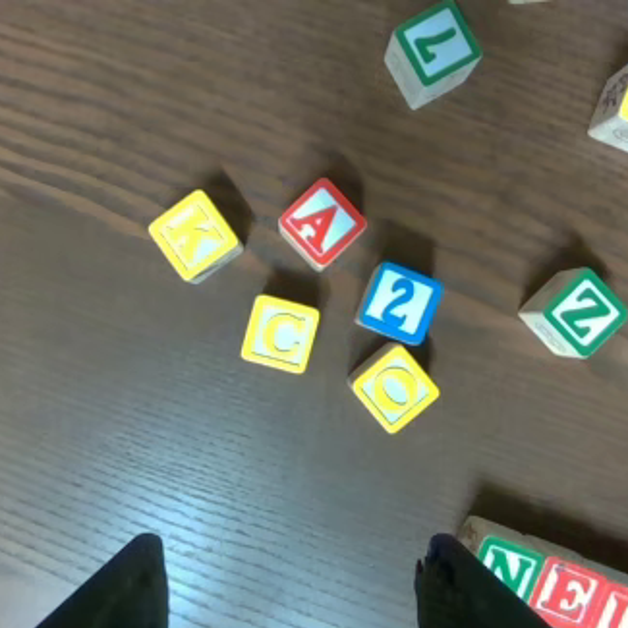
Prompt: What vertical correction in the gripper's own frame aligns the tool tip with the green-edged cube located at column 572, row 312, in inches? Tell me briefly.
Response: It's 1.4 inches down in the gripper's frame.

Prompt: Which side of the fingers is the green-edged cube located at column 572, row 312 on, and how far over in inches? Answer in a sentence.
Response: In the left-right direction, the green-edged cube located at column 572, row 312 is displaced from the claw by 5.0 inches right.

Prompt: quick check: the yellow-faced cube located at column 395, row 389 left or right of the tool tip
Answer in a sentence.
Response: To bring the tool in line with the yellow-faced cube located at column 395, row 389, nudge it right.

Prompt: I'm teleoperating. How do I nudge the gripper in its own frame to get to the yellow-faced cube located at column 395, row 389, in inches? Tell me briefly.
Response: It's 1.9 inches right, 2.7 inches down and 6.8 inches forward.

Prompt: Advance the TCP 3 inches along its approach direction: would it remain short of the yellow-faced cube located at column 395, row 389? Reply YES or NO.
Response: YES

